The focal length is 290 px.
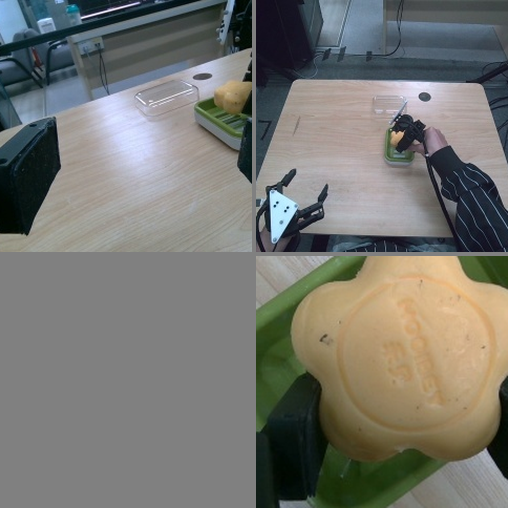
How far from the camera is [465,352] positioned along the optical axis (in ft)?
0.181

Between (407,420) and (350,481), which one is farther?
(350,481)

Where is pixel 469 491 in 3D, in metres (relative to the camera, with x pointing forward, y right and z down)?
(0.150, 0.046, 0.058)

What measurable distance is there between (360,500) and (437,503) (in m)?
0.058

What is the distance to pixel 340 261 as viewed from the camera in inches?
4.10

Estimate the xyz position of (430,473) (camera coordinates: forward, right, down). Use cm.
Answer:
(10.8, 1.8, 3.4)

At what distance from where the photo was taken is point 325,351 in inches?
2.46

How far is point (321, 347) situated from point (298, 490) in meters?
0.034

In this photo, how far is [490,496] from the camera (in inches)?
5.94

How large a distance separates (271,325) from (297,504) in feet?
0.306

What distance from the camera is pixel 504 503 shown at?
0.496ft

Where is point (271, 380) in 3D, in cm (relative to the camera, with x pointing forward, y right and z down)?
(12.4, -4.7, -0.1)

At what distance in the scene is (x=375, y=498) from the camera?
4.26 inches

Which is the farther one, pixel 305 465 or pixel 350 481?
pixel 350 481

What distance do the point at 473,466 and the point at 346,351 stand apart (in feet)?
0.382

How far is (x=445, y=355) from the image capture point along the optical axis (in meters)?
0.055

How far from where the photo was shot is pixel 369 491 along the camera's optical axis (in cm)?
11.2

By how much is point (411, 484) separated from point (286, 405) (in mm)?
59

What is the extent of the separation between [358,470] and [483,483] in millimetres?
69

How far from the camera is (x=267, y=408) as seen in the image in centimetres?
11.4
